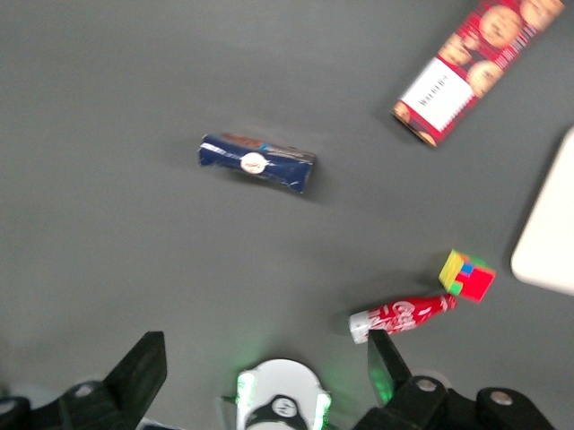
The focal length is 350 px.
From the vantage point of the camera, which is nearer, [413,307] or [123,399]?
[123,399]

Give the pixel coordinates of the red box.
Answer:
(466,65)

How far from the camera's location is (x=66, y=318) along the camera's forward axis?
650 millimetres

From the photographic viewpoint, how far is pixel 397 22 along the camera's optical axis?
1.469 ft

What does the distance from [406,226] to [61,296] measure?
0.626m

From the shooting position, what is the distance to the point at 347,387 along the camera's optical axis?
24.59 inches

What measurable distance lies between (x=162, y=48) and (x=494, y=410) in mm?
546

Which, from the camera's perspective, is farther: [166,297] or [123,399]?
[166,297]

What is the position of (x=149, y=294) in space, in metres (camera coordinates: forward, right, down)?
(0.620, -0.251, 0.133)

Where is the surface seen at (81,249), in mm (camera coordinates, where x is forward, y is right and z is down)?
(606, -365, 52)

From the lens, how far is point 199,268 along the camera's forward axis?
0.594 metres

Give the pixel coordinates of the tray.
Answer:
[549, 235]

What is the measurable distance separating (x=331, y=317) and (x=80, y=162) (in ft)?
1.594

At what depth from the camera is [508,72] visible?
17.92 inches

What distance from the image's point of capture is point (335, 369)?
2.033 ft

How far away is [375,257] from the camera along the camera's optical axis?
56.0 centimetres

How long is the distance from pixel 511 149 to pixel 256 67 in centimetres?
37.5

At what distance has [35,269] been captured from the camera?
2.072 feet
